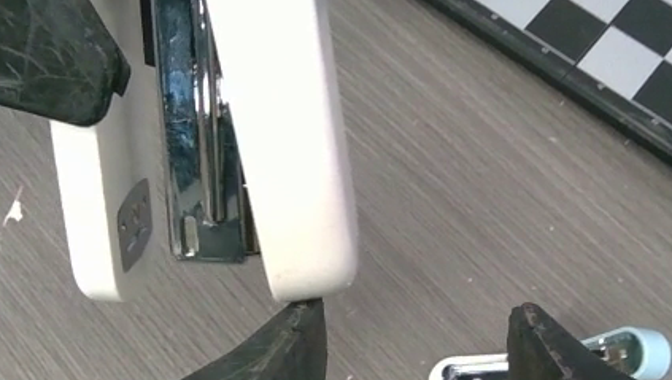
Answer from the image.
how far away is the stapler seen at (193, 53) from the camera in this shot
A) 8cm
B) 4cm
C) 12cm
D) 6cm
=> C) 12cm
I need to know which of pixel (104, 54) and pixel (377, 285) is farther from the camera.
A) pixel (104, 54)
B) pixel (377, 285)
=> B) pixel (377, 285)
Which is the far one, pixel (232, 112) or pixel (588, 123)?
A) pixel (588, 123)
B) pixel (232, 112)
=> A) pixel (588, 123)
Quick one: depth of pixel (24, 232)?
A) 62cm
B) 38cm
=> B) 38cm
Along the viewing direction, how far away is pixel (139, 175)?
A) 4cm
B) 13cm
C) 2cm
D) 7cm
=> B) 13cm
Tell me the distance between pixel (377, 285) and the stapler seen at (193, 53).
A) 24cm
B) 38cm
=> A) 24cm
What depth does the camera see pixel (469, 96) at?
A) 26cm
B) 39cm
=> B) 39cm
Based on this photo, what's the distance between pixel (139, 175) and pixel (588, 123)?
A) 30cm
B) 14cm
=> A) 30cm
